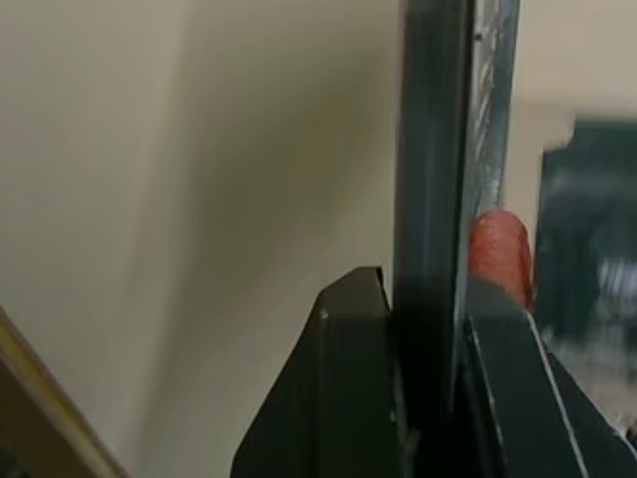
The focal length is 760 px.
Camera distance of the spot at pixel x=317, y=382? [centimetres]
roughly 6.8 cm
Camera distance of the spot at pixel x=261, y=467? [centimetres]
roughly 6.5 cm
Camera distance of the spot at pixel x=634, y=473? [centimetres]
roughly 6.2 cm
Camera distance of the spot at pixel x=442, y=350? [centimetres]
roughly 6.9 cm
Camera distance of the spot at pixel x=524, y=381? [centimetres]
roughly 6.6 cm
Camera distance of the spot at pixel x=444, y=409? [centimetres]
roughly 6.9 cm
